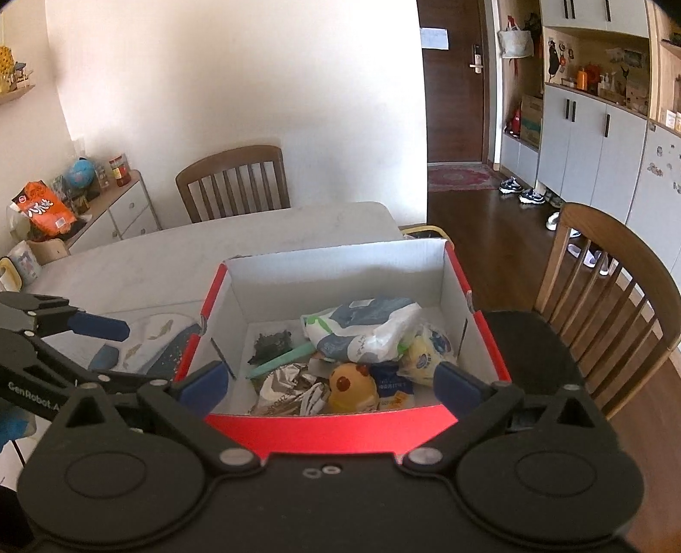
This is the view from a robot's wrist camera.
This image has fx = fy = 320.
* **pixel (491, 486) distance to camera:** 4.2 cm.
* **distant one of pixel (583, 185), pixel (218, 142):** Pixel (583, 185).
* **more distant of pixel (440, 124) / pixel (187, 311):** Pixel (440, 124).
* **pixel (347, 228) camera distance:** 62.5 cm.
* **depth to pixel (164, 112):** 108.1 cm.
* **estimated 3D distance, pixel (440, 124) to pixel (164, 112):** 242.7 cm.
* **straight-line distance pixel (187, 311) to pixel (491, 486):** 52.4 cm.
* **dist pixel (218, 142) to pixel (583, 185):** 214.3 cm.
